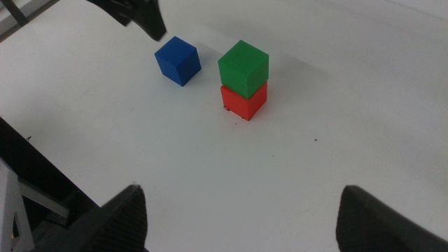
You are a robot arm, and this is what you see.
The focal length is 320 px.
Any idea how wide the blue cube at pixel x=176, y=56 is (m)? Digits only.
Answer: 0.066
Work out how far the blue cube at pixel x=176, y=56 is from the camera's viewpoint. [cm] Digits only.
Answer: 50.5
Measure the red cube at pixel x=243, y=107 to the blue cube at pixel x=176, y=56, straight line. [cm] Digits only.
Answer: 13.9
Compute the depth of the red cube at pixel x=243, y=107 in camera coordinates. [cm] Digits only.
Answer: 46.4
